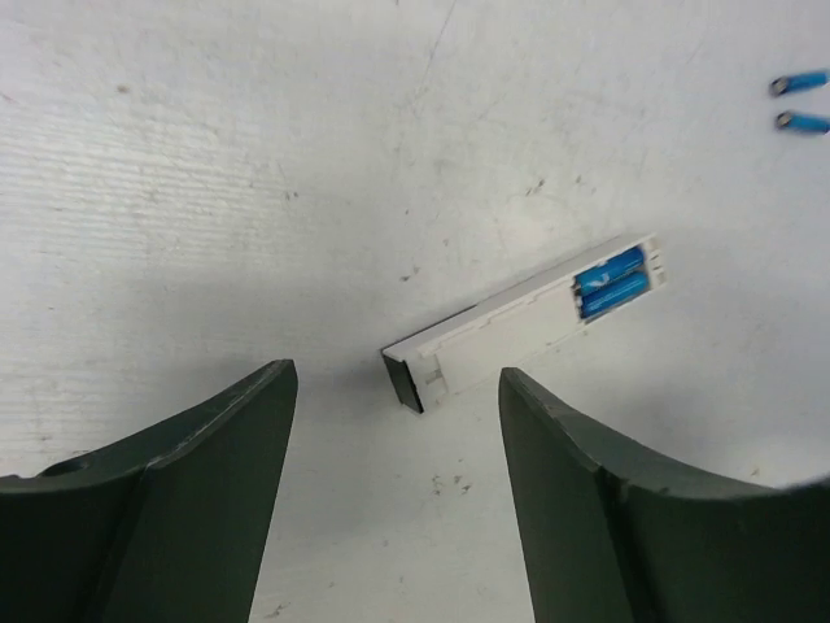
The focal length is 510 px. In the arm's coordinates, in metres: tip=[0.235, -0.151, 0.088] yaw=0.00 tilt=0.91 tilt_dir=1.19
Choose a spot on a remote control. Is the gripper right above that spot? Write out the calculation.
Remote control: pixel (519, 325)
Where the gripper would land: (329, 348)
Error right in the image ≈ 0.080 m
Error up in the image ≈ 0.010 m
Image right, in the arm's axes = (cos(yaw), sin(yaw)) = (cos(0.00), sin(0.00)) = (1.000, 0.000)
Image up, in the arm's axes = (-sin(yaw), cos(yaw)) = (0.000, 1.000)
Move = error right × image right + error up × image up = 0.080 × (1.000, 0.000) + 0.010 × (0.000, 1.000) = (0.080, 0.010) m
Target = tip + move = (0.235, -0.151) + (0.080, 0.010) = (0.315, -0.141) m
Length of the move = √(0.080² + 0.010²) = 0.081 m
Lined up (within 0.02 m)? 0.081 ≥ 0.02, so no
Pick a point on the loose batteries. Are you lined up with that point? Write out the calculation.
Loose batteries: pixel (796, 86)
Where the gripper would land: (329, 348)
Error right in the image ≈ 0.292 m
Error up in the image ≈ 0.152 m
Image right, in the arm's axes = (cos(yaw), sin(yaw)) = (cos(0.00), sin(0.00)) = (1.000, 0.000)
Image up, in the arm's axes = (-sin(yaw), cos(yaw)) = (0.000, 1.000)
Move = error right × image right + error up × image up = 0.292 × (1.000, 0.000) + 0.152 × (0.000, 1.000) = (0.292, 0.152) m
Target = tip + move = (0.235, -0.151) + (0.292, 0.152) = (0.527, 0.001) m
Length of the move = √(0.292² + 0.152²) = 0.329 m
Lined up (within 0.02 m)? 0.329 ≥ 0.02, so no
